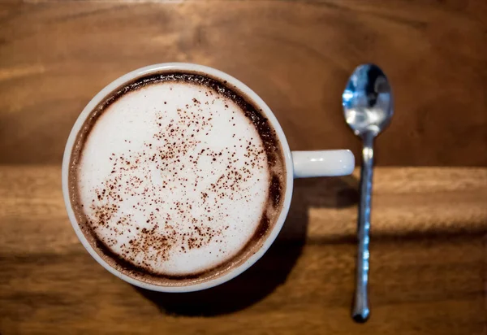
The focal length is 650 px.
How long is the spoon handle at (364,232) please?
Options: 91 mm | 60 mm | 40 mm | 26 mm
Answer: 91 mm
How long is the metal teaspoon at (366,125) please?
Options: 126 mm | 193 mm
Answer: 126 mm
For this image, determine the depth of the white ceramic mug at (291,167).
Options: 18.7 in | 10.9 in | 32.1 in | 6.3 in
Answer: 10.9 in
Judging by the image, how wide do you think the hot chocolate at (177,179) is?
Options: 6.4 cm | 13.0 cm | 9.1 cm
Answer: 9.1 cm
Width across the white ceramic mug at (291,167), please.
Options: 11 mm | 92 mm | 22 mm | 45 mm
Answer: 92 mm
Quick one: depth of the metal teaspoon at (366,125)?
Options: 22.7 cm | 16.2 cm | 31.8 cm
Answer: 31.8 cm
